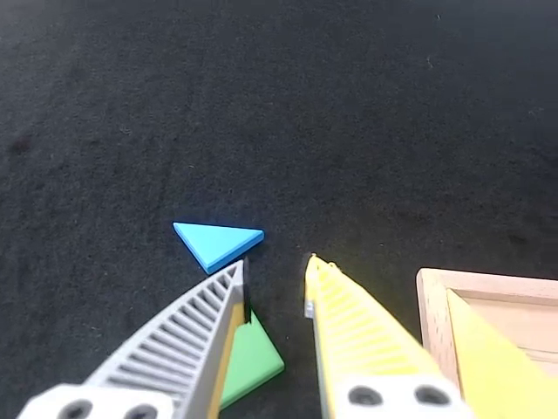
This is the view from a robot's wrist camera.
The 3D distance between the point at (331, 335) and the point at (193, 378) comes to 1.4 in.
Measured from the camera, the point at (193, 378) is 3.3 in away.
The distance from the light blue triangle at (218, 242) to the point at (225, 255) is 0.3 in.
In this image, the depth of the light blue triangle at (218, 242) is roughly 6.8 in.
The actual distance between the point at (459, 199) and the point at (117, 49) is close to 9.4 in.
